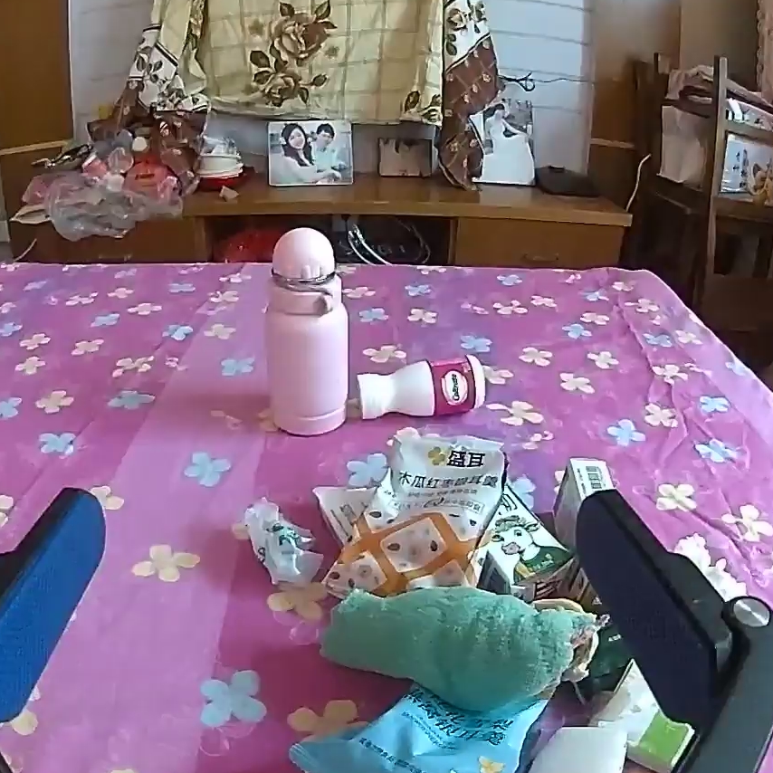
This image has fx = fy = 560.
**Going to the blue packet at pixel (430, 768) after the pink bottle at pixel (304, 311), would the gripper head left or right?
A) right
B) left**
A

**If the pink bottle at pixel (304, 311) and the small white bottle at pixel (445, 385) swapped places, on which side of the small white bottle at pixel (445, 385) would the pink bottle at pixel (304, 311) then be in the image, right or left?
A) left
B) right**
B

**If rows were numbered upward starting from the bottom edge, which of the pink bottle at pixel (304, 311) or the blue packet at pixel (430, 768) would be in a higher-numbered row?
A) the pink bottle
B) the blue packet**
A

